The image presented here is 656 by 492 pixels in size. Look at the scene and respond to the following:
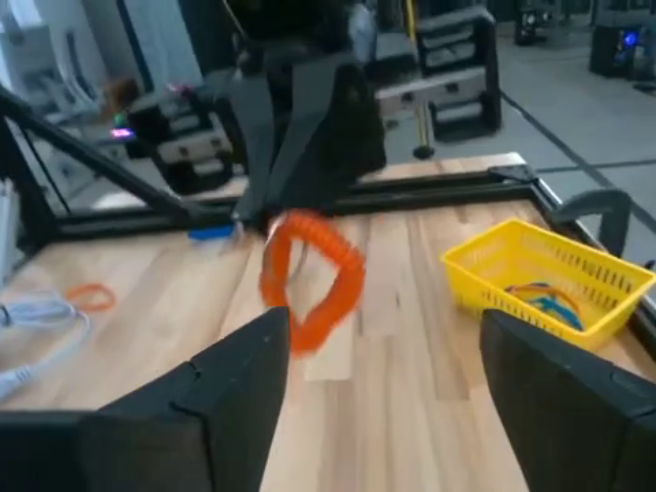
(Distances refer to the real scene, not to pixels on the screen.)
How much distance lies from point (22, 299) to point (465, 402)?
1.767 ft

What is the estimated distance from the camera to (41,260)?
0.66 meters

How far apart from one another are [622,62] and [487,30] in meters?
4.93

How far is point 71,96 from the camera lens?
368.4 centimetres

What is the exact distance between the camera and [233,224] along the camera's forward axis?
25.72 inches

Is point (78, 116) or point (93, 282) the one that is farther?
point (78, 116)

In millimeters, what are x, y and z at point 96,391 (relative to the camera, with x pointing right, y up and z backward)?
(-211, -133, -413)

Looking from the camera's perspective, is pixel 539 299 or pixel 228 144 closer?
pixel 228 144

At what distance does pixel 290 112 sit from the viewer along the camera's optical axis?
205 millimetres

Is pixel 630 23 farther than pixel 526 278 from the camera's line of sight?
Yes

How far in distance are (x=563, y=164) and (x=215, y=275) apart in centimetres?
272.3

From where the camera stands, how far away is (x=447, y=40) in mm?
193

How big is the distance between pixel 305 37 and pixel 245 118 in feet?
0.18

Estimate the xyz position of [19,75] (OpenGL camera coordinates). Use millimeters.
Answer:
(-2171, 1201, -3226)

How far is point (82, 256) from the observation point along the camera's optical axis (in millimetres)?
647

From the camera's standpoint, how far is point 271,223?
0.537 feet

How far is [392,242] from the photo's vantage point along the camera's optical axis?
0.56 m

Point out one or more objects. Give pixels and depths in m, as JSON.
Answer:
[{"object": "yellow basket", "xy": [547, 275], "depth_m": 0.442}, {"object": "coil", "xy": [310, 279], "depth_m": 0.521}]
